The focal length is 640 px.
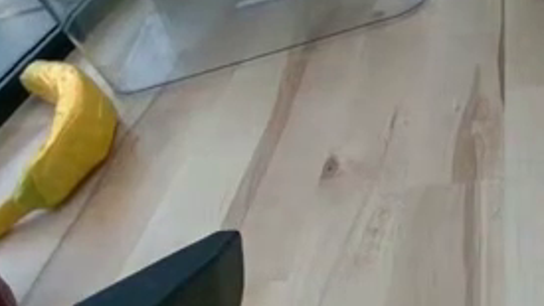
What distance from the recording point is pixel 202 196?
33.3 cm

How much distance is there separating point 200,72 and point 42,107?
0.428 ft

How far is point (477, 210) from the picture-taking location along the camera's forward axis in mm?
251

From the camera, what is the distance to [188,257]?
0.096 metres

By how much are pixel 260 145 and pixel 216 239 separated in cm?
24.6

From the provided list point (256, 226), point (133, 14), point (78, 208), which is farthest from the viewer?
point (133, 14)

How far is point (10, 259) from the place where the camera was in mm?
356

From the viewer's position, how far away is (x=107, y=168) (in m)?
0.392

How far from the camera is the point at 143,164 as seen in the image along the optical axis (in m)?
0.380

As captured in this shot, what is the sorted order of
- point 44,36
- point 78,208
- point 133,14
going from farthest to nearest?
point 44,36
point 133,14
point 78,208

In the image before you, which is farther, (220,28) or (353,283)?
(220,28)

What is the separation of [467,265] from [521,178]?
49mm

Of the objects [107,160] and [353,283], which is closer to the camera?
[353,283]

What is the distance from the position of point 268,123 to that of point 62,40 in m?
0.281

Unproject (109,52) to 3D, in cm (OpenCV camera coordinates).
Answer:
(-10.3, -6.6, 43.9)

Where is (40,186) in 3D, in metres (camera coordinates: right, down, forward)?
(-0.122, 0.018, 0.372)

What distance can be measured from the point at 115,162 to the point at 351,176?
0.518 feet

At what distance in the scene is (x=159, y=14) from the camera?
0.416 meters

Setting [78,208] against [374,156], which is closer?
[374,156]

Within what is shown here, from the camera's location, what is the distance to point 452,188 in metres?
0.266

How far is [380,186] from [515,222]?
0.066 m

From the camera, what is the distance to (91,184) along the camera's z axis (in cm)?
38.4

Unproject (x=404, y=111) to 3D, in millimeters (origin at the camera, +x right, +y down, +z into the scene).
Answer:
(68, -21, 322)
